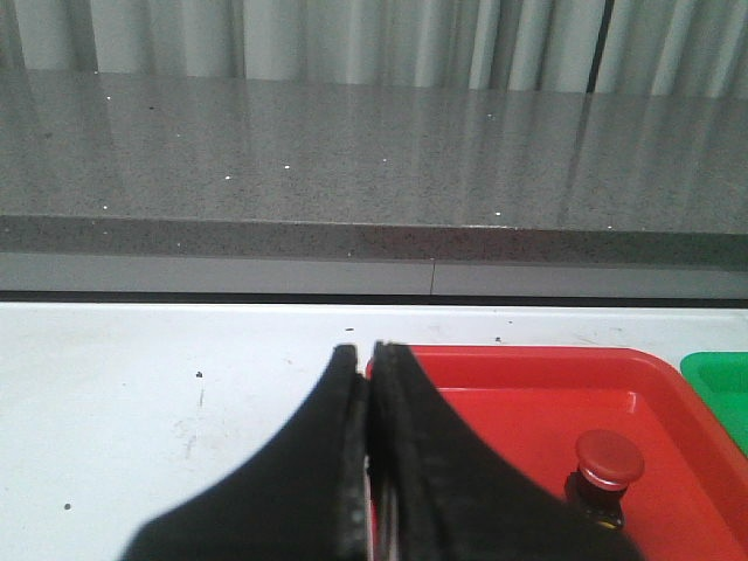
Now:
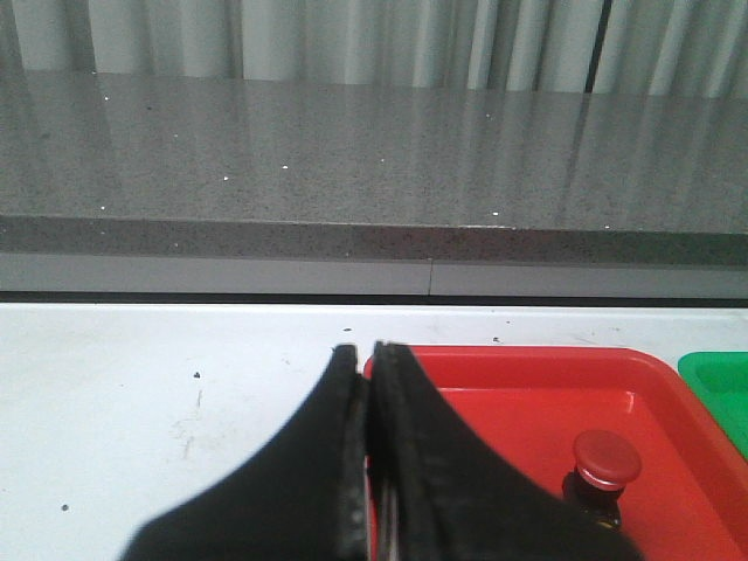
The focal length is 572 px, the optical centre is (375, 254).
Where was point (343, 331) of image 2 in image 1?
[344, 331]
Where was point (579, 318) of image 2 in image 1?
[581, 318]
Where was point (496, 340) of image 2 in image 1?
[497, 340]
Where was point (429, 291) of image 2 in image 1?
[431, 291]
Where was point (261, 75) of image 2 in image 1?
[263, 75]
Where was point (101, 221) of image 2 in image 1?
[102, 221]
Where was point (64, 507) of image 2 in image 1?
[67, 506]
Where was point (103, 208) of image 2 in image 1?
[105, 208]
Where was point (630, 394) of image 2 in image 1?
[632, 394]
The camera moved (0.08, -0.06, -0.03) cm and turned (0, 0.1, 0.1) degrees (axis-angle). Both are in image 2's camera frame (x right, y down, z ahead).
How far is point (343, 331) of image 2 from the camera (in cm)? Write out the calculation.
In image 1: (344, 331)
Lens distortion: small
Corrected for the turn = (344, 331) rotated by (0, -0.1, -0.1) degrees = (343, 331)
Disparity in x = 343 - 343 = 0 px, too small to triangulate
Depth by eye: about 56.3 cm
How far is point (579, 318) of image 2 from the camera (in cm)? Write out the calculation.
In image 1: (581, 318)
Lens distortion: small
Corrected for the turn = (581, 318) rotated by (0, -0.1, -0.1) degrees = (580, 318)
Disparity in x = 580 - 579 = 1 px, too small to triangulate
Depth by eye: about 60.1 cm
